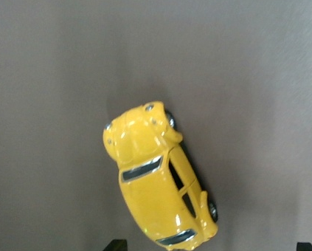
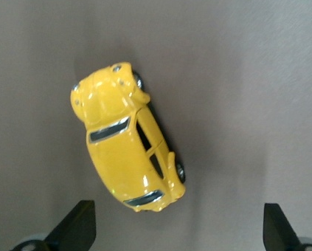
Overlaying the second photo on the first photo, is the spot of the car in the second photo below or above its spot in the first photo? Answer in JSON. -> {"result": "above"}
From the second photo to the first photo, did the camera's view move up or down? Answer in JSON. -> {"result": "up"}
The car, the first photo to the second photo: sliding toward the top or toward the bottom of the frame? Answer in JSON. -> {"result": "toward the top"}
